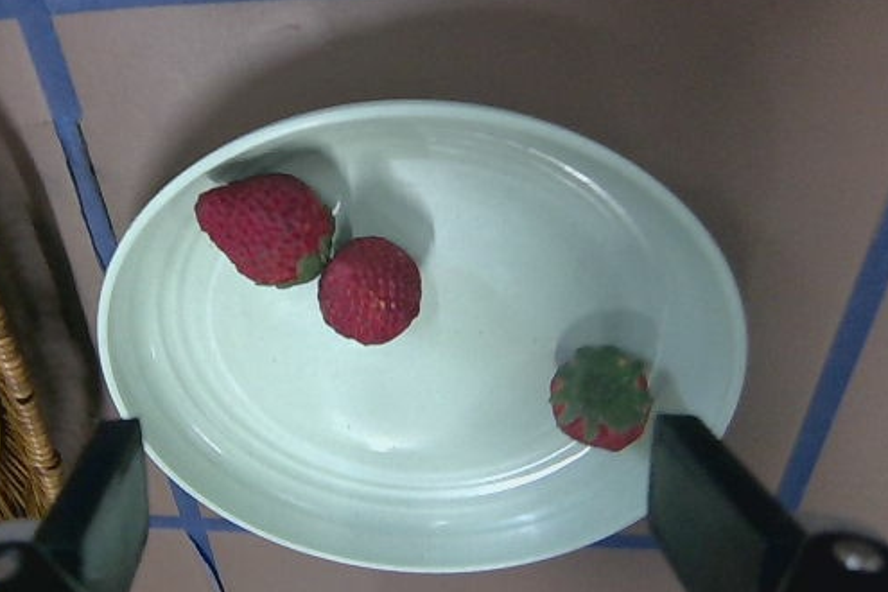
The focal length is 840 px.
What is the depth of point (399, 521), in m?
0.317
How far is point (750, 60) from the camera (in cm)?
21.1
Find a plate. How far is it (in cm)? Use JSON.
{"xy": [411, 452], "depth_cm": 30.6}
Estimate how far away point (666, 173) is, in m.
0.233
